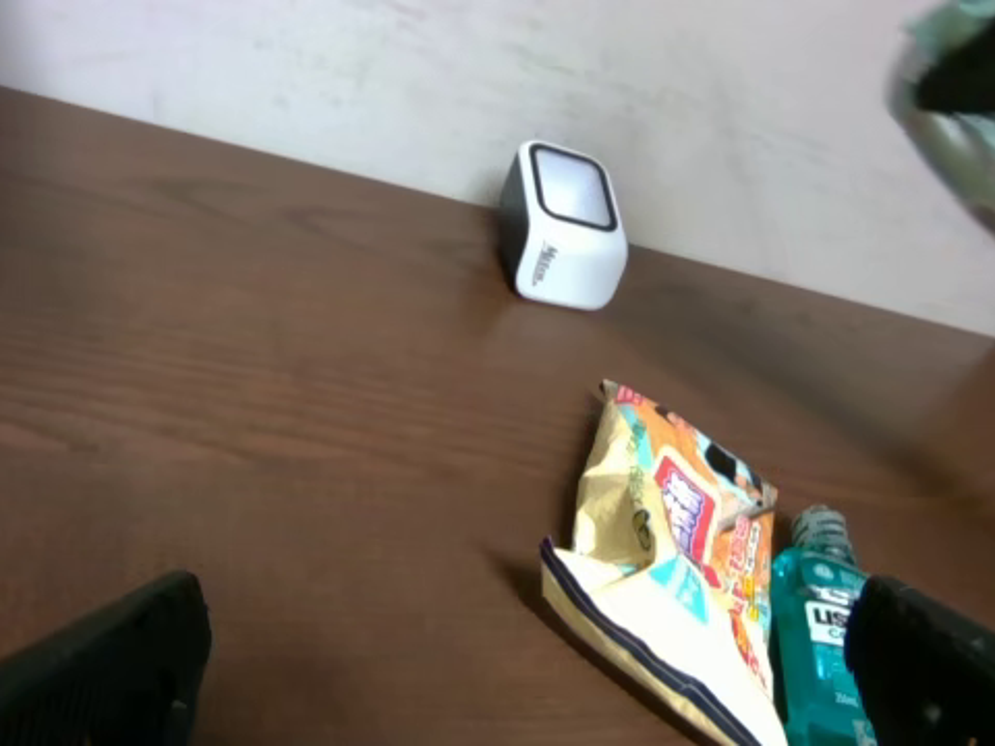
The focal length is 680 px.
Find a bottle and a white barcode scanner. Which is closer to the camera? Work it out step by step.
Bottle: at (815, 570), depth ≈ 35.6 cm
White barcode scanner: at (562, 226), depth ≈ 50.9 cm
Comparison: 35.6 < 50.9
Closer to the camera: bottle
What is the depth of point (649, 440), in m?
0.359
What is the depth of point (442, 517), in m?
0.333
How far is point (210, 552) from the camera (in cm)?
27.3
